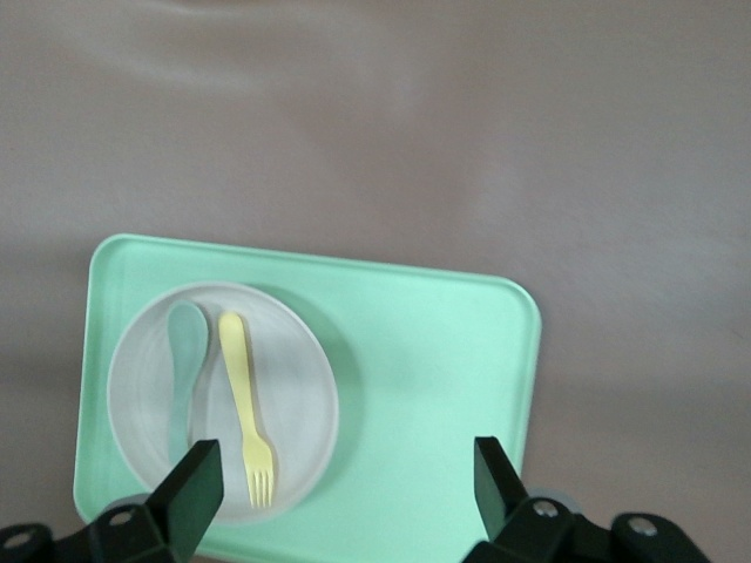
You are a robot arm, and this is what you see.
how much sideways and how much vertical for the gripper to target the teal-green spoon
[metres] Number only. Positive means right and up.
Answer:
[-0.149, +0.004]
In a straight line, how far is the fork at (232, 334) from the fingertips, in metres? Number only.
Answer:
0.241
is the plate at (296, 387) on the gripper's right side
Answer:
no
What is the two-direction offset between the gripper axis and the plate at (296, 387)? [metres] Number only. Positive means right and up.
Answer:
[-0.055, -0.051]
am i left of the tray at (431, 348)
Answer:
yes
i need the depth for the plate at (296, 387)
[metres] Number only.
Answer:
0.377
